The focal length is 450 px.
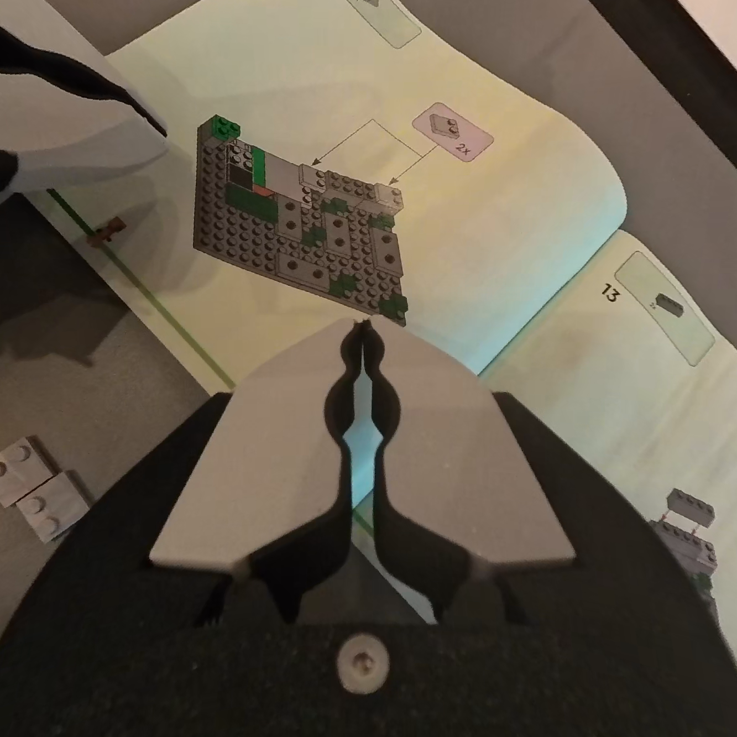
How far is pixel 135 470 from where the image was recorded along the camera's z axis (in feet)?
0.256

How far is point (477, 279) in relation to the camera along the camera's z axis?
163 mm

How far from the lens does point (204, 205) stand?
0.165 meters

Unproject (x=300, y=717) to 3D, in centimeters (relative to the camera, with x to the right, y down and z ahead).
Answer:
(-0.7, 3.5, 4.7)

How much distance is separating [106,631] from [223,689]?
1.9 centimetres

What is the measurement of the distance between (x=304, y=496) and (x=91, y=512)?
3.4 centimetres

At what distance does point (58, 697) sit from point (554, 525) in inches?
2.64

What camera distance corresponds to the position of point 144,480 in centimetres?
7.6

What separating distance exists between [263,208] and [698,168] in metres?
0.210

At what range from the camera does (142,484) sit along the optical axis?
76mm

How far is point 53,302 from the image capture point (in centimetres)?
15.4

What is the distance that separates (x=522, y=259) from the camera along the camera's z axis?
16.9 centimetres

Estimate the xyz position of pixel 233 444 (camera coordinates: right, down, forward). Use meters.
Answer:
(-0.025, 0.014, 0.083)

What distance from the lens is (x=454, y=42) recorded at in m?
0.198

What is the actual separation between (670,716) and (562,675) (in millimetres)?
10

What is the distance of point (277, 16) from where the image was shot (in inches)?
7.15

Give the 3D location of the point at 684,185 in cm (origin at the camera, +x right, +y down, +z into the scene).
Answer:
(15.2, -9.0, 21.3)
